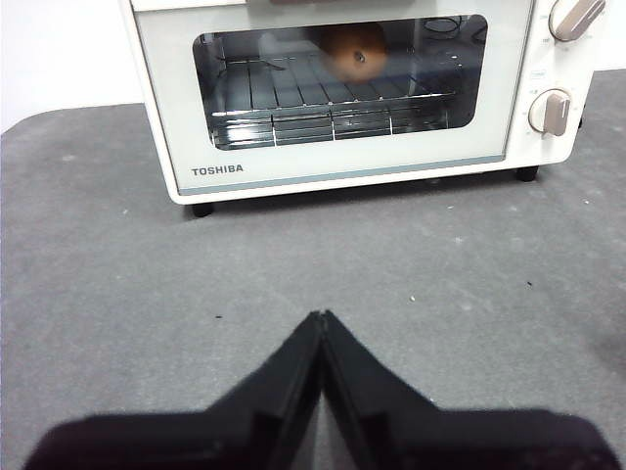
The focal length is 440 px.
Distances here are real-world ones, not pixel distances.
- pixel x=91, y=16 to pixel x=388, y=328 straight line: 26 inches
- pixel x=19, y=240 to pixel x=38, y=107 straight line: 17 inches
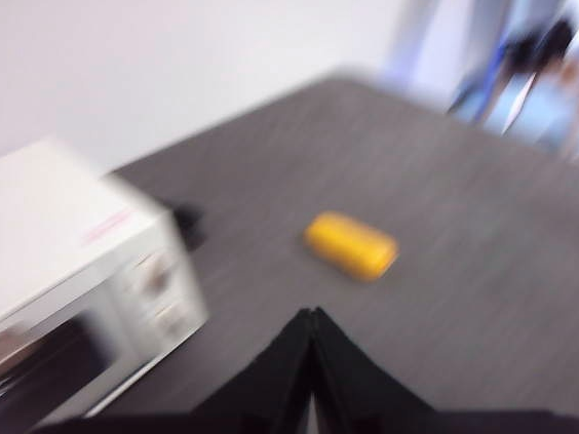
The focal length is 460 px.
- the yellow corn cob near x=351, y=245 to pixel x=258, y=268 straight line: 5 inches
- pixel x=442, y=330 to pixel x=115, y=223 straight line: 15 inches
